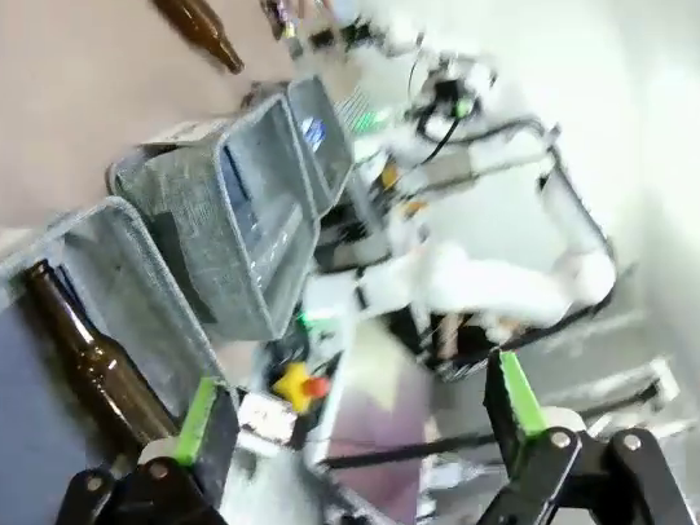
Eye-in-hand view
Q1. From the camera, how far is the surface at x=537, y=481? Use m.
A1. Depth: 0.079m.

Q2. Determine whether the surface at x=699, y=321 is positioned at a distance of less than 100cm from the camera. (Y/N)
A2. N

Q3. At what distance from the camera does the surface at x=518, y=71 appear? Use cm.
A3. Looks like 274.9cm.

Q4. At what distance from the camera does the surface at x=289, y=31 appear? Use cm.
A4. 98.5cm from the camera.

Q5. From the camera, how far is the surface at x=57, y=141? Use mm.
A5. That's 351mm.

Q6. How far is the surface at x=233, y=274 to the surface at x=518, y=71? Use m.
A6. Around 2.898m.

